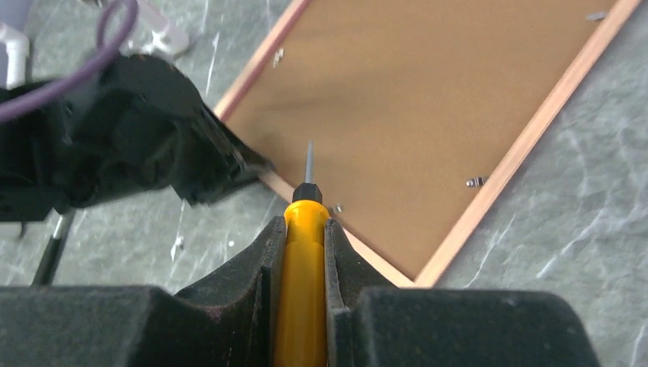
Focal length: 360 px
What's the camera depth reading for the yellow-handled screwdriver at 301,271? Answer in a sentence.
The camera is 0.113 meters from the yellow-handled screwdriver at 301,271.
